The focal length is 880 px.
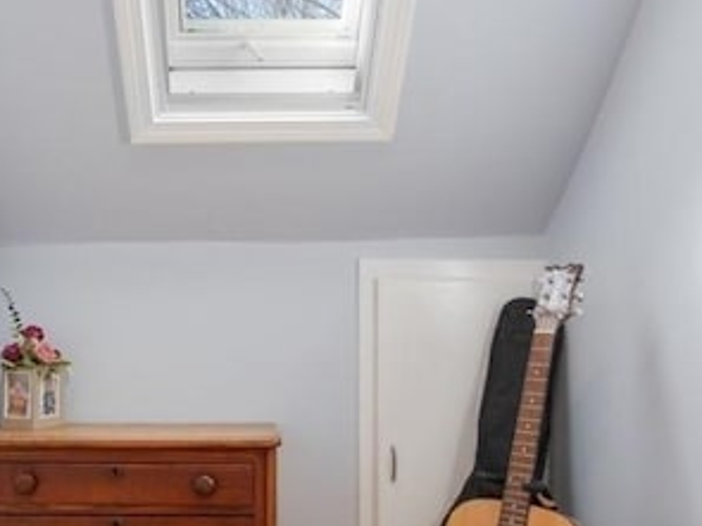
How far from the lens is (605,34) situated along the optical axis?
2159mm

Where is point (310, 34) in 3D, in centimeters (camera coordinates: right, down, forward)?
(-11, -59, 233)

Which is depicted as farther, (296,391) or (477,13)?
(296,391)

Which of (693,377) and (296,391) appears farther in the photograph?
(296,391)

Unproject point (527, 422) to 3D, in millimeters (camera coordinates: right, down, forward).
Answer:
(354, 331, 1870)

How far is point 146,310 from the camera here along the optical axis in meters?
2.51

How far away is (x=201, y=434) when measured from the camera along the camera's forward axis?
2173 millimetres

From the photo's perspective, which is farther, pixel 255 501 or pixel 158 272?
pixel 158 272

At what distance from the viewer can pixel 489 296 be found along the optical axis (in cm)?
259

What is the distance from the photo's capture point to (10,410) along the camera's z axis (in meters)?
2.23

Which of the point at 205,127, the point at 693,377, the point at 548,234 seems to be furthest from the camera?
the point at 548,234

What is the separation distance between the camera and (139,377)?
8.16ft

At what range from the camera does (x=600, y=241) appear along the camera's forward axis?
2.31 m

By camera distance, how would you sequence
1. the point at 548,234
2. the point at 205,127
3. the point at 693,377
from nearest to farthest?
the point at 693,377 → the point at 205,127 → the point at 548,234

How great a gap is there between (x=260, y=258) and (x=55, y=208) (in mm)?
605

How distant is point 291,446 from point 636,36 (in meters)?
1.37

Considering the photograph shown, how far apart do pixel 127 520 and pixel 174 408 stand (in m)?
0.50

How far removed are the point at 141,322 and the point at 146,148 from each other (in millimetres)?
539

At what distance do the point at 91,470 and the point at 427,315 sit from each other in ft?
3.45

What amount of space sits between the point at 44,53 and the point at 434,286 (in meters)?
1.24

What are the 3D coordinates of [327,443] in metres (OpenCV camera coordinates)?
(-0.07, 0.53, 2.54)

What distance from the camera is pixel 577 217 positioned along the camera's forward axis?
245cm

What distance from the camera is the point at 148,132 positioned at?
7.23 feet
